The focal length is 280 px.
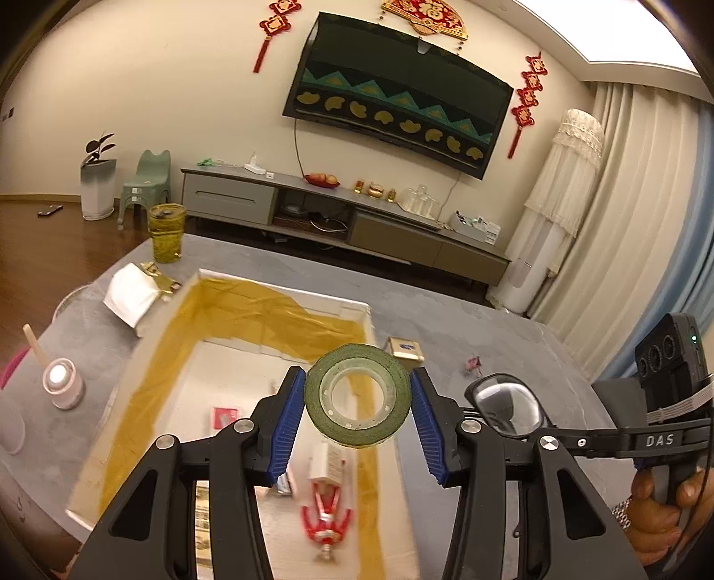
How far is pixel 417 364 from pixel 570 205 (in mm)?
1876

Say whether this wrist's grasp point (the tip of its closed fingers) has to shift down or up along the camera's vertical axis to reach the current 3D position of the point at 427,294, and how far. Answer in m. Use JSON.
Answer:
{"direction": "up", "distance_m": 0.056}

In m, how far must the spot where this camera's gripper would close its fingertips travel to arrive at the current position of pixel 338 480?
0.180

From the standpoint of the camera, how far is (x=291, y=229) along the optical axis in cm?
158.8

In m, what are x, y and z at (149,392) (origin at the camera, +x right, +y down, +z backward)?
(-0.199, 0.087, -0.197)

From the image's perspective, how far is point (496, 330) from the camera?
67.1 cm

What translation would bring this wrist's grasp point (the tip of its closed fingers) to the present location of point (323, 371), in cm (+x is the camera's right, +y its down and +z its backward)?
(-1.5, -0.4, 1.0)

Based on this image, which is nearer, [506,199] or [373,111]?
[373,111]

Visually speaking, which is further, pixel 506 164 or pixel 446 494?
pixel 506 164

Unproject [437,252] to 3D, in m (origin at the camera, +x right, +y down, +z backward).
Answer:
(0.521, -0.322, -1.694)

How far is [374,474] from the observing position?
20.0 cm

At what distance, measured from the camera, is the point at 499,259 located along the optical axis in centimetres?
174.8

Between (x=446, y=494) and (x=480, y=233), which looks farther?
(x=480, y=233)

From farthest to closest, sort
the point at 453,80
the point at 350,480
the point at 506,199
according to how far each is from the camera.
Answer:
the point at 506,199 → the point at 453,80 → the point at 350,480

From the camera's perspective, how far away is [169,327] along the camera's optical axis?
0.237 m

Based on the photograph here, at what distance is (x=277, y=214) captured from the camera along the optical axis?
1.590 metres

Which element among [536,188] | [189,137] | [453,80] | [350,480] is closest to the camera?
[350,480]

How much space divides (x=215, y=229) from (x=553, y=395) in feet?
6.458

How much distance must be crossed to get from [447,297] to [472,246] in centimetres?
115.0

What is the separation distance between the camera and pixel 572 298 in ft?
5.292

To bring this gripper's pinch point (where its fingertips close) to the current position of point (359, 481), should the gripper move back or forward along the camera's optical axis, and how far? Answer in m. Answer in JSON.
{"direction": "forward", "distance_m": 0.104}

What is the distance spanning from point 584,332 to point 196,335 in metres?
2.202

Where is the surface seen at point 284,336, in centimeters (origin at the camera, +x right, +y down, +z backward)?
(-9.8, 4.6, -36.1)

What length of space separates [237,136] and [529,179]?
226.2 centimetres

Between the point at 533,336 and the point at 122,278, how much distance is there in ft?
3.346

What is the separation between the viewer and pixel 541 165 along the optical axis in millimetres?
1698

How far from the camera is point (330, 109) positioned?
137.7 centimetres
